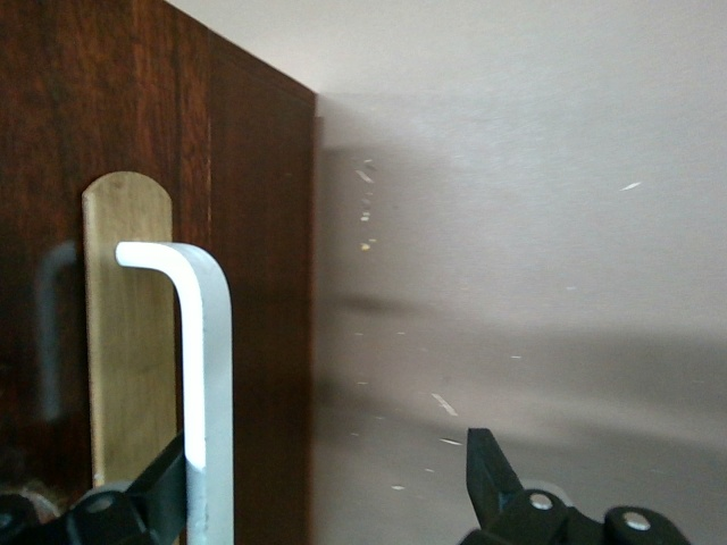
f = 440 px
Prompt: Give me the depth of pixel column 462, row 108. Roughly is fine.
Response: Around 0.24 meters.

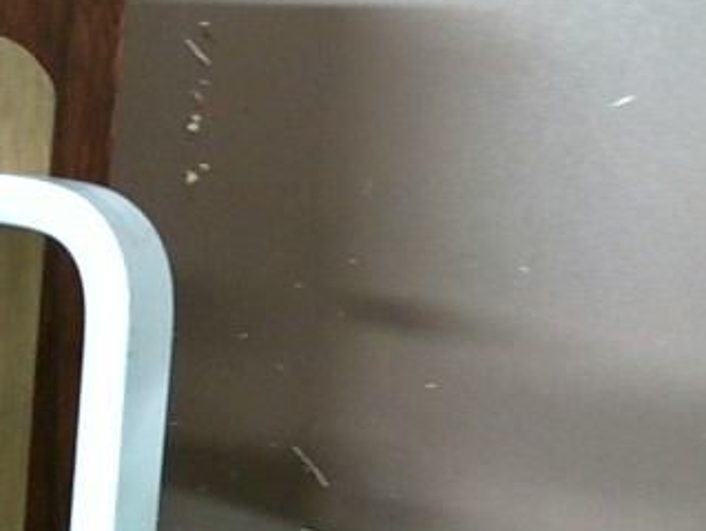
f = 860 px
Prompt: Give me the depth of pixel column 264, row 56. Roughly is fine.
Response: Around 0.28 meters.

